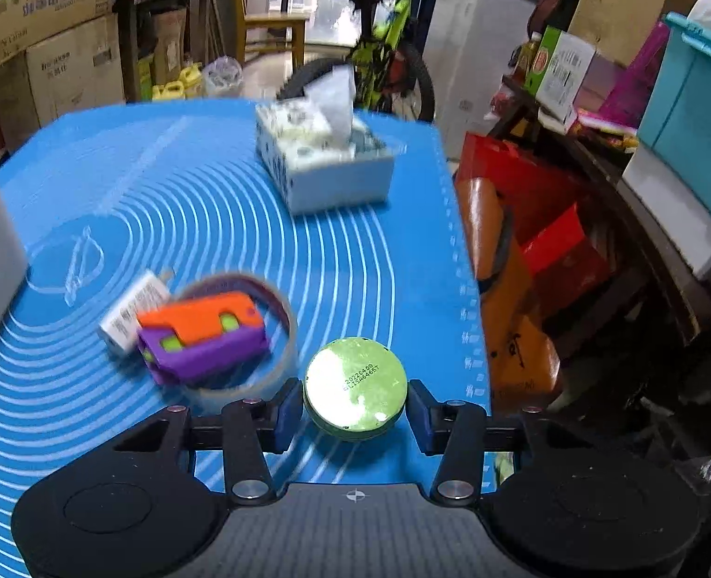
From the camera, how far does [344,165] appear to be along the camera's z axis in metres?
0.262

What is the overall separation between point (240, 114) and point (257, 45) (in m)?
1.852

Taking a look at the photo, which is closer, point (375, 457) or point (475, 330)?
point (375, 457)

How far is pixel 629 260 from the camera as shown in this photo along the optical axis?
44.0 centimetres

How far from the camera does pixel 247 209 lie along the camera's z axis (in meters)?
0.282

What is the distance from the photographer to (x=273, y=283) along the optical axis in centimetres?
23.5

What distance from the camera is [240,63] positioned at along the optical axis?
153.0 centimetres

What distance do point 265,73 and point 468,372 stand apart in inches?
91.64

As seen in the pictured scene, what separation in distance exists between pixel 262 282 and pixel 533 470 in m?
0.184

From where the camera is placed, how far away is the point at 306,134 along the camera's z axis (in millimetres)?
267

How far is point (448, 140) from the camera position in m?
1.287

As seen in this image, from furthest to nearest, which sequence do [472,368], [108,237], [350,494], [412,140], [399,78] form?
[399,78] > [412,140] > [108,237] > [472,368] > [350,494]

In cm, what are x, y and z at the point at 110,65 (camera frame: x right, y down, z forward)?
(-79.1, -74.3, 74.0)

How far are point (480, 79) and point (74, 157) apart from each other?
4.090 feet

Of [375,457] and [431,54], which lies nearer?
[375,457]

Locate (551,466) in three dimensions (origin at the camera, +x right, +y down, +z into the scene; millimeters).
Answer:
(40, 35, 56)

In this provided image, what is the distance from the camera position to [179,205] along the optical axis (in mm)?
278

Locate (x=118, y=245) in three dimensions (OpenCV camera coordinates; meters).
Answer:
(-0.197, -0.039, 0.239)

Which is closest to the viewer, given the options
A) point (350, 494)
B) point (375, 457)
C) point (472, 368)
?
point (350, 494)

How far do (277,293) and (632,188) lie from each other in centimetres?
65.0

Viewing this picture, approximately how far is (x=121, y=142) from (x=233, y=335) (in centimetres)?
36.5

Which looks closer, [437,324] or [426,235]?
[437,324]

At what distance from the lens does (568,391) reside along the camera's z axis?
59.0 cm
